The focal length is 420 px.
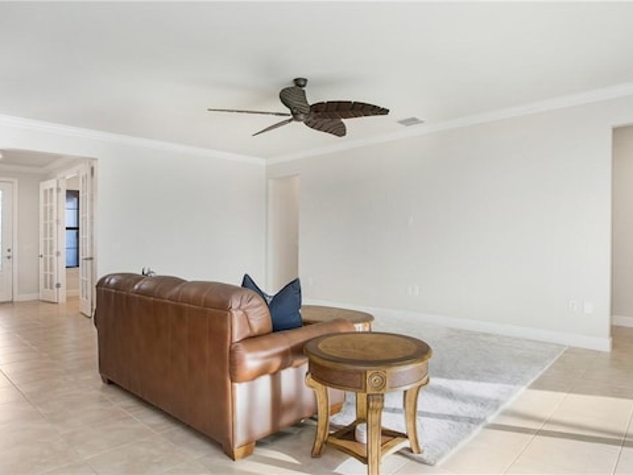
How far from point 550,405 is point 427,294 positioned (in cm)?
282

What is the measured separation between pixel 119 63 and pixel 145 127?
215cm

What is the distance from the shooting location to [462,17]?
287 cm

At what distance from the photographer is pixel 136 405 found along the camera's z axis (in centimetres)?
298

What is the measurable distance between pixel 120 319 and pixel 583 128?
15.6ft

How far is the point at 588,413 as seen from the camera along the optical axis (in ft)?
9.17

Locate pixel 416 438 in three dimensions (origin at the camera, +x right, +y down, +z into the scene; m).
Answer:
(0.53, 1.06, 2.24)

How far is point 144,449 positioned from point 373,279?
14.6 ft

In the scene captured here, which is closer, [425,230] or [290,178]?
[425,230]

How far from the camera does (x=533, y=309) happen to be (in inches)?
188

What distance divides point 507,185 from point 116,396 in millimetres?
4527

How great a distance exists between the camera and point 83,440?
2463 mm

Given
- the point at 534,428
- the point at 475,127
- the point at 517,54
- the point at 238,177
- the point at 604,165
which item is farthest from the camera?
the point at 238,177

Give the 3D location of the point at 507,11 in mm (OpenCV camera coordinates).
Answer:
(1257, -1491, 2777)

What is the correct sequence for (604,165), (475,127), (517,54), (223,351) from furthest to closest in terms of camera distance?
(475,127)
(604,165)
(517,54)
(223,351)

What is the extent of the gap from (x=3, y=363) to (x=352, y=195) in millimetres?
4750

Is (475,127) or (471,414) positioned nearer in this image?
(471,414)

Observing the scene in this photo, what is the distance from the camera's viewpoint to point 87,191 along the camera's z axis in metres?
6.20

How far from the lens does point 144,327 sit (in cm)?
281

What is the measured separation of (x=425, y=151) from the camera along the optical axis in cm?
575

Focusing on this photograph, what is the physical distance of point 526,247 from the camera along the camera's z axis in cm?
482

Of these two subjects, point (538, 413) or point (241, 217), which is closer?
point (538, 413)

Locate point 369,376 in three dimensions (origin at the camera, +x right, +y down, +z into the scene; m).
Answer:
(0.24, 0.62, 1.87)
